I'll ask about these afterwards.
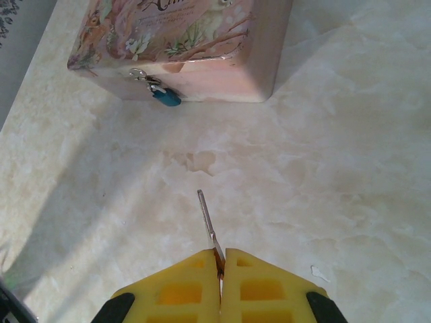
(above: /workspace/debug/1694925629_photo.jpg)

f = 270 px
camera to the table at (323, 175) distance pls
Approx. 23.6 centimeters

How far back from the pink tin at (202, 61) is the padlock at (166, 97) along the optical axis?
Approx. 8.3 centimeters

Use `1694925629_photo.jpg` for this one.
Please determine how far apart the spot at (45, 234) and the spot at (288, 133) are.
Approx. 38.6 centimeters

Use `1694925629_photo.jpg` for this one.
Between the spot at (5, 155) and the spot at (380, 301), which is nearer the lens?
The spot at (380, 301)

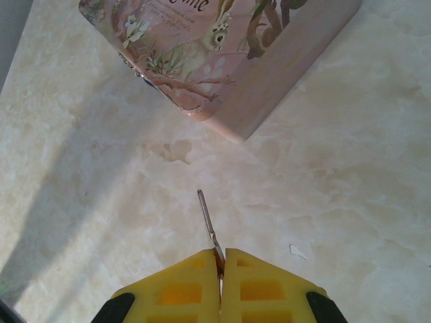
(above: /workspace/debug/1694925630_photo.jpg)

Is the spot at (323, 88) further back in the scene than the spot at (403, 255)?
Yes

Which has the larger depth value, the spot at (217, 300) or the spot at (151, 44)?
The spot at (151, 44)

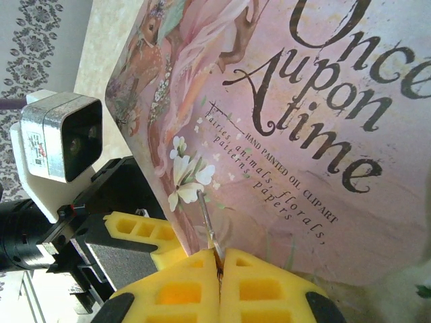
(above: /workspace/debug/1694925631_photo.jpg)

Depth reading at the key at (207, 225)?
Approx. 10.8 centimeters

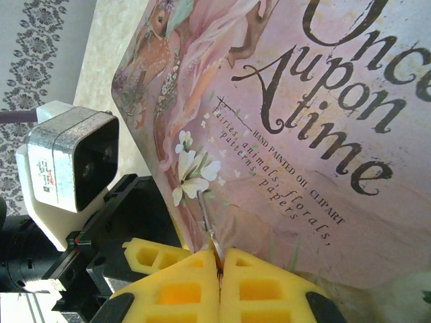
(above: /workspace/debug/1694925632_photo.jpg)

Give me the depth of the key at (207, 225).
Approx. 11.2 centimeters

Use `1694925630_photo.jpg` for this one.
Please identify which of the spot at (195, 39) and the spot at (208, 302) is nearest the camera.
The spot at (208, 302)

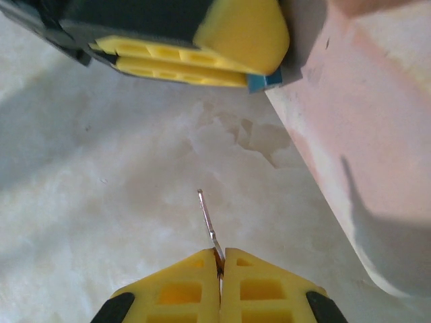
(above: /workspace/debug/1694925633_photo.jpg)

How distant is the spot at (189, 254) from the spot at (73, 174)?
Approx. 12.5 centimeters

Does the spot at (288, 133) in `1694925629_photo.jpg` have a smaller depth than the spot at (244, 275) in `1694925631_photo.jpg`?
No

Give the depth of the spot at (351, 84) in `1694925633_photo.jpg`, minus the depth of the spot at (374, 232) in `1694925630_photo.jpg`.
-11.5 centimeters

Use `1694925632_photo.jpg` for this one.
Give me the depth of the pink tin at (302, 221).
Approx. 8.5 centimeters

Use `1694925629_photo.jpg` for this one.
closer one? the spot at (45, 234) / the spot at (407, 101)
The spot at (407, 101)

